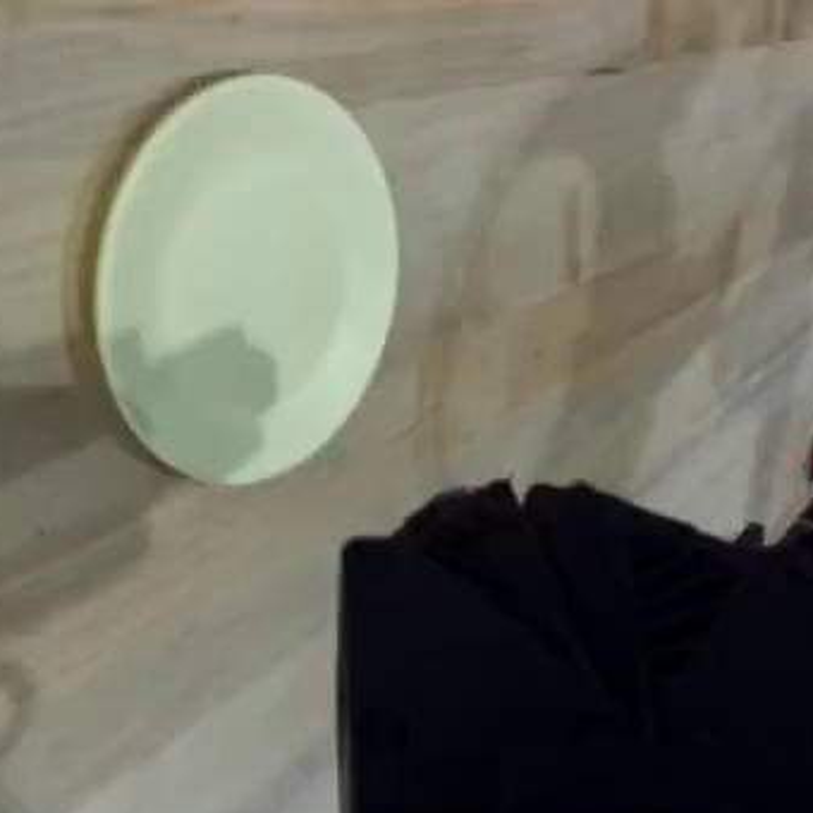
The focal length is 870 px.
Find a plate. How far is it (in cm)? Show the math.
Position in the image: (245, 273)
Edge pixels: (197, 476), (296, 79)
Size in pixels = sqrt((296 - 197)^2 + (476 - 79)^2) = 409 px
Actual size: about 11.3 cm
Depth = focal length * actual size / size in pixels = 870 * 11.3 / 409 = 24.0 cm
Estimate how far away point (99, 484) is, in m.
0.234
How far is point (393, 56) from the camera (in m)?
0.275
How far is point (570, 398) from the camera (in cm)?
43.1
